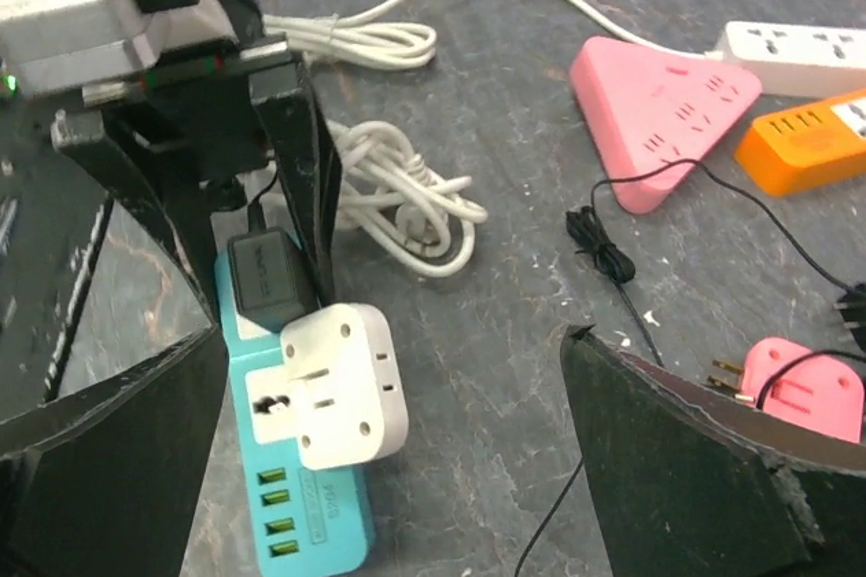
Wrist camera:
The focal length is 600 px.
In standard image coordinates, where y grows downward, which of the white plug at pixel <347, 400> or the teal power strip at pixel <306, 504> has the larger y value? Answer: The teal power strip.
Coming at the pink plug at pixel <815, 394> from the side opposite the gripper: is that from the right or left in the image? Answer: Right.
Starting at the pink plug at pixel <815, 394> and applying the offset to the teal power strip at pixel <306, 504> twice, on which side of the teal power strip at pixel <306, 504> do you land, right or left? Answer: Left.
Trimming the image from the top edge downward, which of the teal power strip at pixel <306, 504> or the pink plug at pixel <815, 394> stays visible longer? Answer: The teal power strip.
